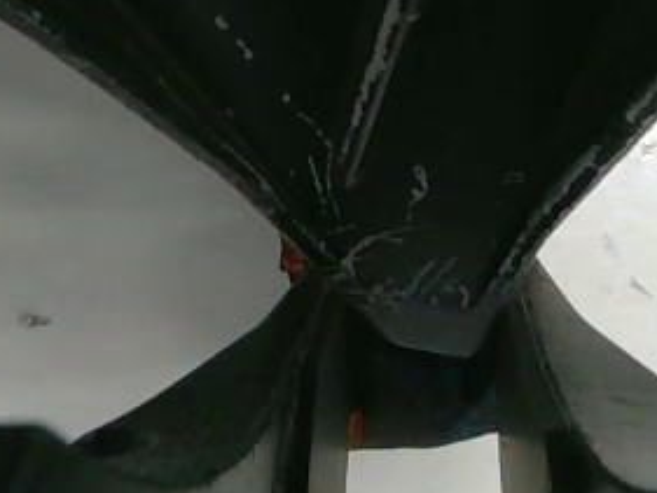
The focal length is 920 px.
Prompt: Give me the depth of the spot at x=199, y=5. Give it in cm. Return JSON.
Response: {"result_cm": 8.3}

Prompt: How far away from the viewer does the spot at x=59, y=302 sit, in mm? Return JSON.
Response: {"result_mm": 170}

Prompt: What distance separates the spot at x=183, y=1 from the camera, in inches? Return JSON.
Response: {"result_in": 3.3}

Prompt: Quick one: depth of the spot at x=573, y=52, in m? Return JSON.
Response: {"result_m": 0.076}

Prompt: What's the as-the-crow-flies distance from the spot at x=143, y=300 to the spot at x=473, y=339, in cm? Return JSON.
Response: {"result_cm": 7.4}

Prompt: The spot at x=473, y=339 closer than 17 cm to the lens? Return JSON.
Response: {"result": true}

